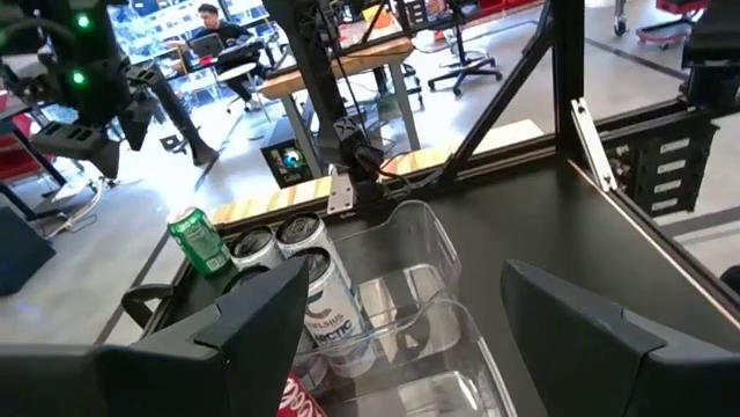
**Question:** How far must the end effector move forward until its tips are level with the red soda can at (298,400) in meters? Leave out the unit.
**Answer:** 0.154

**Question:** How far forward of the tool tip is the silver-white can at (256,250), along the tool axis in meters? Leave out the unit.
**Answer:** 0.284

**Question:** For alignment with the red soda can at (298,400), is a left correction of the hand required? True or false?
**Answer:** true

**Question:** The silver-white can at (256,250), relative to the gripper: left side or right side?
**Answer:** left

**Question:** As seen by the hand camera, should the hand move up or down to line up on the red soda can at (298,400)?
**Answer:** down

